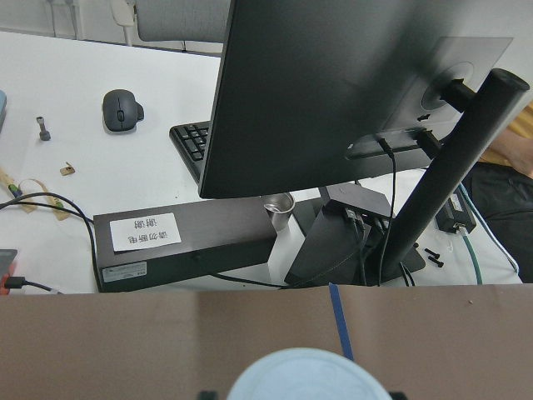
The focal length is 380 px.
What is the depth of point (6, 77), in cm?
73.1
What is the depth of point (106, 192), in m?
0.601
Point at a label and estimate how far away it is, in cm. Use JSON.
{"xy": [119, 272], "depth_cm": 46.1}
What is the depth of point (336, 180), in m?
0.514
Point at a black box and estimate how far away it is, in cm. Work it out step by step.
Location: (226, 235)
Opposite edges: (97, 255), (275, 231)
Size in pixels = √((275 − 97)² + (255 − 231)²) = 180 px
Actual size ≈ 22.4 cm
Distance = focal length × actual size / size in pixels = 380 × 22.4 / 180 = 47.3 cm
